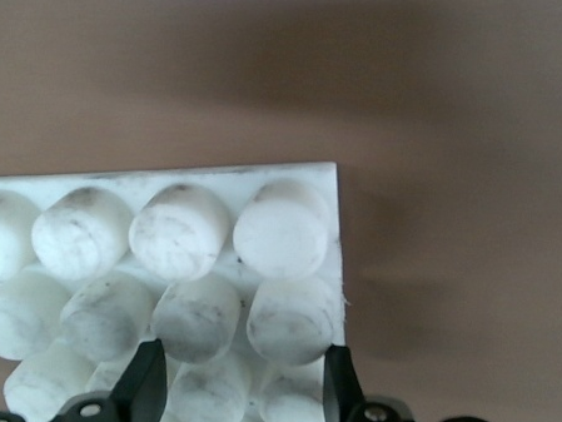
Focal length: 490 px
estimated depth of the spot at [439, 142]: 141 mm.
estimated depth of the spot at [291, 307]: 148 mm.
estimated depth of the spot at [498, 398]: 177 mm.
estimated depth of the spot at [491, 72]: 131 mm.
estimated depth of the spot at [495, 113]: 136 mm.
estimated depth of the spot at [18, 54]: 147 mm.
